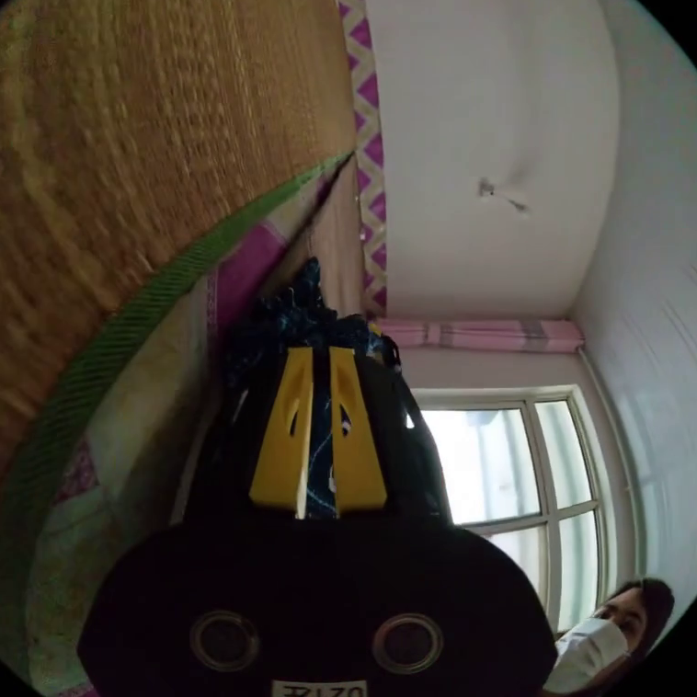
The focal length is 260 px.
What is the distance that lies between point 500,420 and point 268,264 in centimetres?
248.0

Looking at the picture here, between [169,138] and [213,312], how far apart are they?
0.149 metres

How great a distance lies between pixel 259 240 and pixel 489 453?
7.828 ft

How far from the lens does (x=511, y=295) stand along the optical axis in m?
2.290

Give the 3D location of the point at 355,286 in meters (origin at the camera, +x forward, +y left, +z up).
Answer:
(1.410, -0.040, 0.343)

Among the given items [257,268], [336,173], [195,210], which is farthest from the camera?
[336,173]

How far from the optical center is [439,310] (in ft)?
8.457

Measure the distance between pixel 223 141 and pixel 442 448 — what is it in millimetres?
2309

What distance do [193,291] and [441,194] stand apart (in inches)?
83.27

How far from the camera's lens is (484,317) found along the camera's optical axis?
2554 millimetres

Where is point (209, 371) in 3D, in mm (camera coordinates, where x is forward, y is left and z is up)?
(203, 120, -19)

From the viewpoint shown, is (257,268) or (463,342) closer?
(257,268)

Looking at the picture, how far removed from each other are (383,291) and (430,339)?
64.7 cm

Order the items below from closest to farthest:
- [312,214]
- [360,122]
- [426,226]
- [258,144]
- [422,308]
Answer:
[258,144] → [312,214] → [360,122] → [426,226] → [422,308]

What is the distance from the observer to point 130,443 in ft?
0.399

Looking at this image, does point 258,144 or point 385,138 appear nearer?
point 258,144

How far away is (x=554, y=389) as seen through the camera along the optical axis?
2.020 meters

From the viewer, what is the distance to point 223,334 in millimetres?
227

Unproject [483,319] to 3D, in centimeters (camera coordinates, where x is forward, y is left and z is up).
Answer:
(256.5, -143.9, 30.6)

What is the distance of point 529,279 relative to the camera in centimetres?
211.9

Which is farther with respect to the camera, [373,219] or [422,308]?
[422,308]

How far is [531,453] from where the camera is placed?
181.7cm

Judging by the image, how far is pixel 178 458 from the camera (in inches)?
6.17
